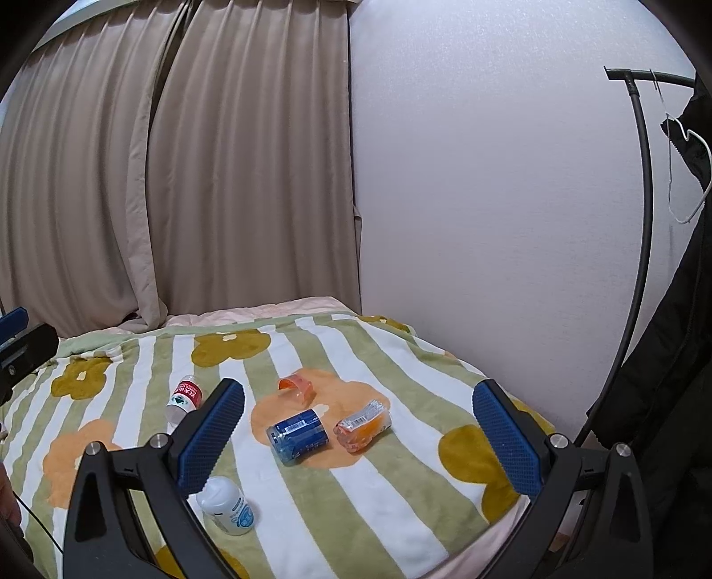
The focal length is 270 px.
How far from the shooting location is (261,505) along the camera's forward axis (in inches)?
11.65

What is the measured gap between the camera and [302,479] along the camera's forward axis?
13.61 inches

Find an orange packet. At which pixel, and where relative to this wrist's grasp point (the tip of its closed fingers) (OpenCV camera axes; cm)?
[363, 426], offset (1.0, 15.6, 27.4)

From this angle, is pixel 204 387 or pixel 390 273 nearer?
pixel 204 387

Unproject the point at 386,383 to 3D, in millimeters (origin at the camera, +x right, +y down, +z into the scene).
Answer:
(67, 175, 590)

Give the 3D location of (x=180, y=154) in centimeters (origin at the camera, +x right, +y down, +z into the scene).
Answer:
(-77.4, -65.8, 88.2)

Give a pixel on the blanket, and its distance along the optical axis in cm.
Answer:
(401, 512), 29.0 cm

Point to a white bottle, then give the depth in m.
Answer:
(227, 499), 0.238 m

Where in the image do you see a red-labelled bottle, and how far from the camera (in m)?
[184,399], 0.445 m

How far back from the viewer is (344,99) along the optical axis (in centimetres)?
110.6

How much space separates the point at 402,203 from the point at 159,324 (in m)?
1.029

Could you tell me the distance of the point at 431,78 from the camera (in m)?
0.682

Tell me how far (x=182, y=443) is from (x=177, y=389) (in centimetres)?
52.9

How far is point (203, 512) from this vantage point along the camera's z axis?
26.1cm

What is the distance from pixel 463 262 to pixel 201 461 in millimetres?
814

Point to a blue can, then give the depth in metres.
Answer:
(299, 437), 0.376 metres

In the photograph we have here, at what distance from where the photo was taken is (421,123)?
0.790m

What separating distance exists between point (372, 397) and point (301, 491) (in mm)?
257

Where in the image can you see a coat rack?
[645, 223]

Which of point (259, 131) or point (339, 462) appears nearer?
point (339, 462)

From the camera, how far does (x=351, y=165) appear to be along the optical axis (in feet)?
4.026

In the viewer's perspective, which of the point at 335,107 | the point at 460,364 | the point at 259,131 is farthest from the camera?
the point at 335,107

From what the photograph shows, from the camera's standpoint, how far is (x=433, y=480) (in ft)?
1.103
